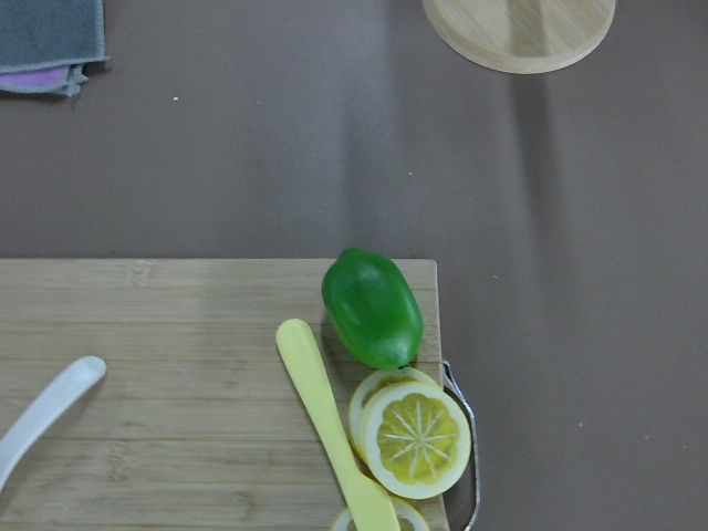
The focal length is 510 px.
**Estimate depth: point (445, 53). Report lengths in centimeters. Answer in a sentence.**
The picture puts point (445, 53) at a depth of 38.8 centimeters.

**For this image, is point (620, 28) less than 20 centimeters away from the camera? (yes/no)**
No.

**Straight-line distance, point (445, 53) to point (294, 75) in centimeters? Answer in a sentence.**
The Euclidean distance from point (445, 53) to point (294, 75) measures 11.5 centimeters.

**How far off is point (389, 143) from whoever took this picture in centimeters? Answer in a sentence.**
The depth of point (389, 143) is 36.6 centimeters.

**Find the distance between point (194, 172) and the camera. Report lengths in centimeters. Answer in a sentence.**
Along the camera's viewing axis, point (194, 172) is 36.1 centimeters out.

